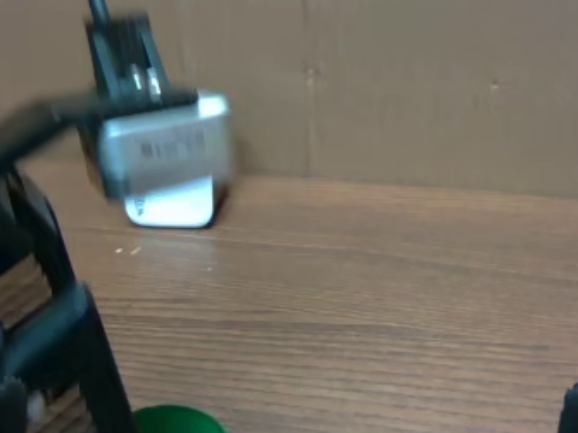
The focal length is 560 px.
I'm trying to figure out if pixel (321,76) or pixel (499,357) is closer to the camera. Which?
Pixel (499,357)
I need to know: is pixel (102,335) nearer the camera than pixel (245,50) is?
Yes
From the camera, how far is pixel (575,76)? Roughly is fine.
53 centimeters
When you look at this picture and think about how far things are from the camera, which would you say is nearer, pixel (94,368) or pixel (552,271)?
Pixel (94,368)
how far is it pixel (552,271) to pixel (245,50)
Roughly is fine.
38 centimeters
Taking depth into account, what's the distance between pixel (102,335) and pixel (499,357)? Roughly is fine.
30 centimeters
